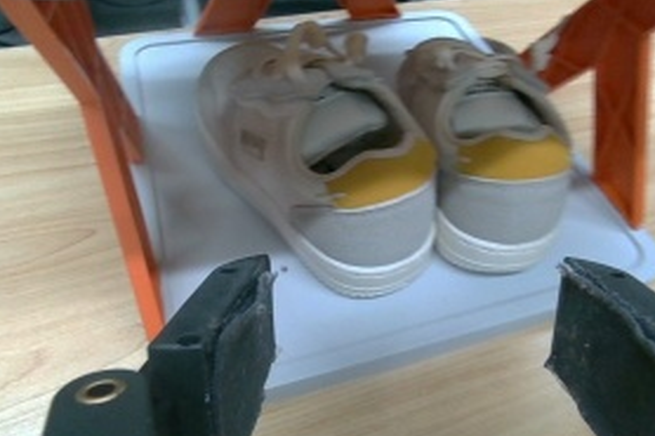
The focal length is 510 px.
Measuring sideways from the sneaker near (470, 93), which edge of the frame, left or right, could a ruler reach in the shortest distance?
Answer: right
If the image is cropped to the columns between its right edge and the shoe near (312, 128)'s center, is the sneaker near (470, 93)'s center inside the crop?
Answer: yes
